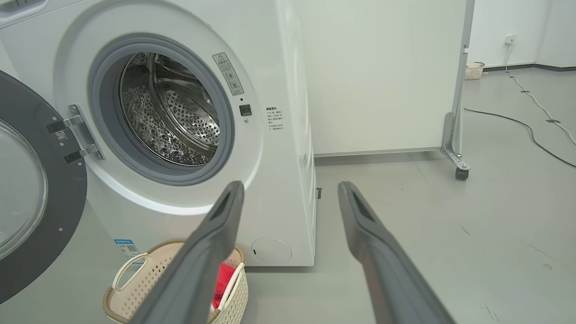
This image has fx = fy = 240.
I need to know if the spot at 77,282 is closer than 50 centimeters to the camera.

no

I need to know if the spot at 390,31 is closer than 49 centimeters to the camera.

no

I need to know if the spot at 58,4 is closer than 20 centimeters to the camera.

no

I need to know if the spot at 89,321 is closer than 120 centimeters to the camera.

yes

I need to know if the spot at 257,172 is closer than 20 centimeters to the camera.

no

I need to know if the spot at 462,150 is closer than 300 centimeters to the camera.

yes

